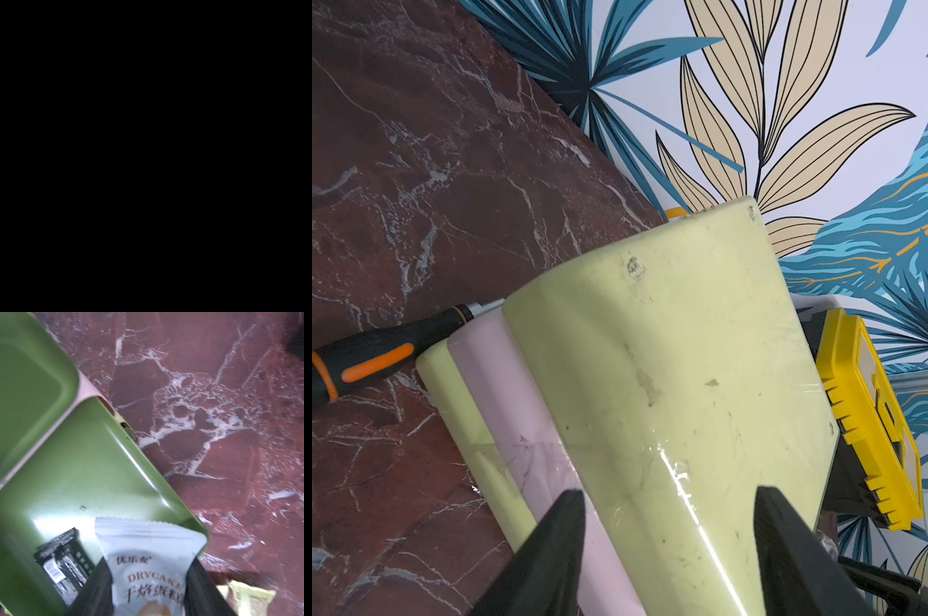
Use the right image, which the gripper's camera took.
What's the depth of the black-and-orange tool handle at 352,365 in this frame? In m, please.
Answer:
0.248
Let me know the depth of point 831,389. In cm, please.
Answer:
48.8
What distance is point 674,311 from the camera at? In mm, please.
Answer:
155
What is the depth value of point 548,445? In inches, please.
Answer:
7.6
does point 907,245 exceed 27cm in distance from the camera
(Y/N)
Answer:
Y
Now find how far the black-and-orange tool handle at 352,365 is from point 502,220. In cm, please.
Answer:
18.5
